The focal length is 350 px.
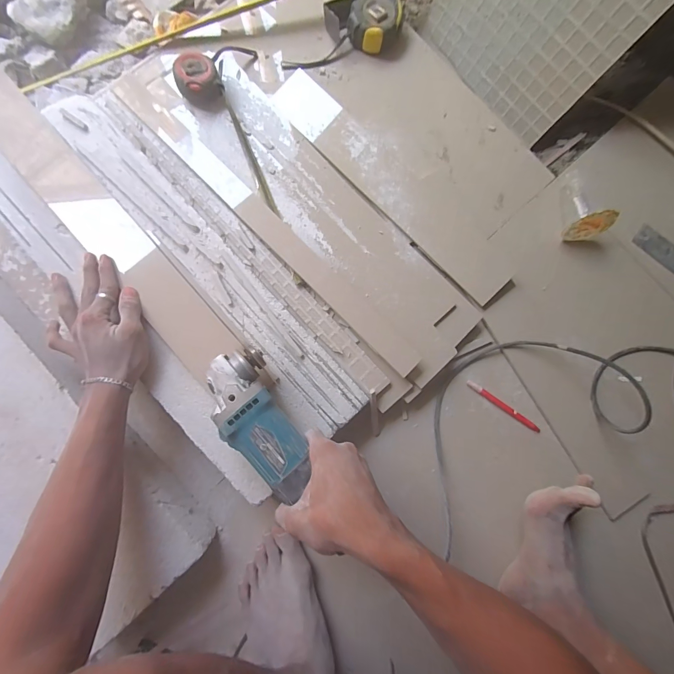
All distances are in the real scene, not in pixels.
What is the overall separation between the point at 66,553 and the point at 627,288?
81.6 centimetres

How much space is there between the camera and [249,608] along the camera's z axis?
0.470 m

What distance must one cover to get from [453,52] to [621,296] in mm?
508

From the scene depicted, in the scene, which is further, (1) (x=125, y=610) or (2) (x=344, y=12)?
(2) (x=344, y=12)

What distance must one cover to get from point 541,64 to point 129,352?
737mm

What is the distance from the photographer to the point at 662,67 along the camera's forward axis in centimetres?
60.8

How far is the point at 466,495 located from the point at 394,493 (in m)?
0.108

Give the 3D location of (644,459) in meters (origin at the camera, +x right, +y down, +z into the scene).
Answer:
(0.464, 0.185, 0.528)

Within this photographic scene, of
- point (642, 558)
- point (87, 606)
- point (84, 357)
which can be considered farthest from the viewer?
point (642, 558)

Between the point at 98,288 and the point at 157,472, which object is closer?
the point at 98,288

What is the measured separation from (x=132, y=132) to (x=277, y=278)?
297 millimetres

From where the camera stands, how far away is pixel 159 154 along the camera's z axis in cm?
50.5

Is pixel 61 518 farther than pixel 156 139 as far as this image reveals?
No

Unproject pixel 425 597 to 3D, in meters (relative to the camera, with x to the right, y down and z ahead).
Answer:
(0.074, 0.216, 0.291)

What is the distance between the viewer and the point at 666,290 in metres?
0.570

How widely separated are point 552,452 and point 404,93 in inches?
24.41

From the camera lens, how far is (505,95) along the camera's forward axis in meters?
0.604

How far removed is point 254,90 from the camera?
21.17 inches

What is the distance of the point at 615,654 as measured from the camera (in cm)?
36.2

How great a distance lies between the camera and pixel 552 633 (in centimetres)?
29.3

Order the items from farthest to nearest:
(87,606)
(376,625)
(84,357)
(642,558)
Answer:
(642,558)
(376,625)
(84,357)
(87,606)

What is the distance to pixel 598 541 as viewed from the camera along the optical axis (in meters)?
0.522

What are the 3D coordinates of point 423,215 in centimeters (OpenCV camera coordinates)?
(13.4, -19.0, 54.4)
